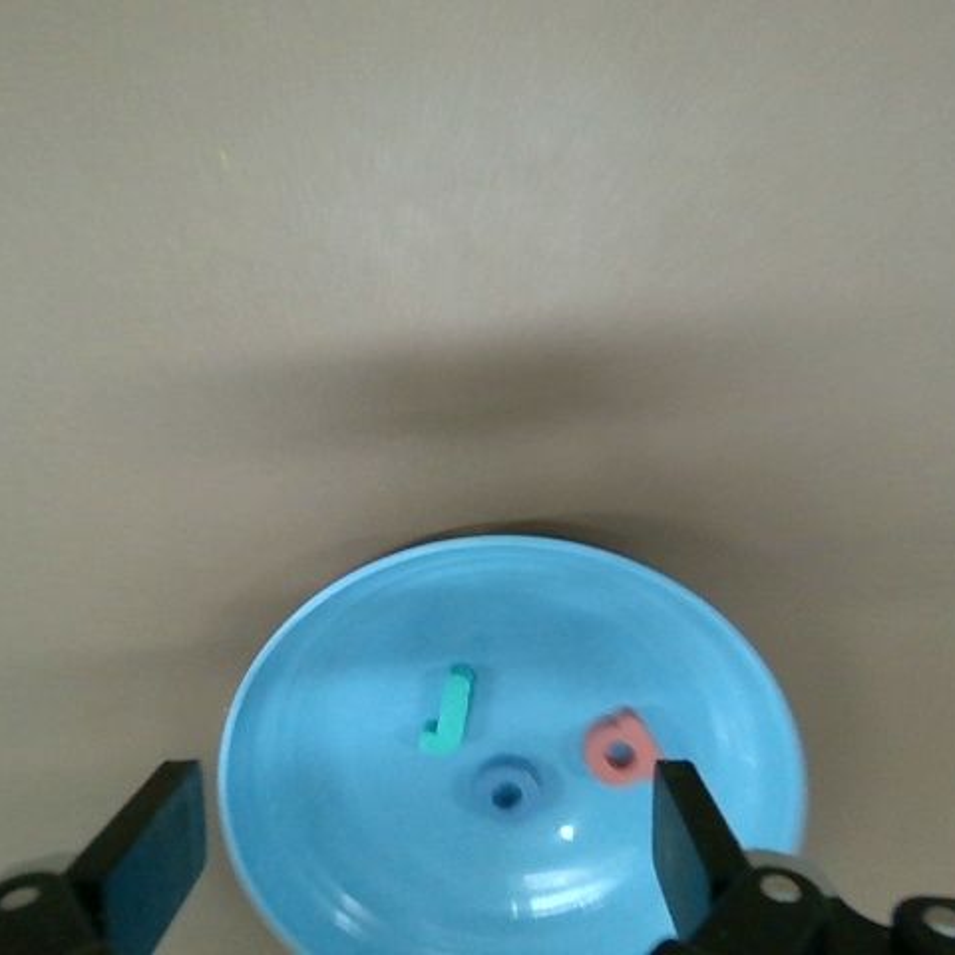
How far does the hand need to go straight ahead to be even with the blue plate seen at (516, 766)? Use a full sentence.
The forward offset of the blue plate seen at (516, 766) from the gripper's fingertips along the gripper's pointing direction is 0.106 meters.
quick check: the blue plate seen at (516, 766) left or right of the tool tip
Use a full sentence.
Relative to the gripper, the blue plate seen at (516, 766) is on the right.
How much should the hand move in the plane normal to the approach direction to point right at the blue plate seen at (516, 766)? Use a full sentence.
Move the gripper 0.023 meters to the right and 0.047 meters down.
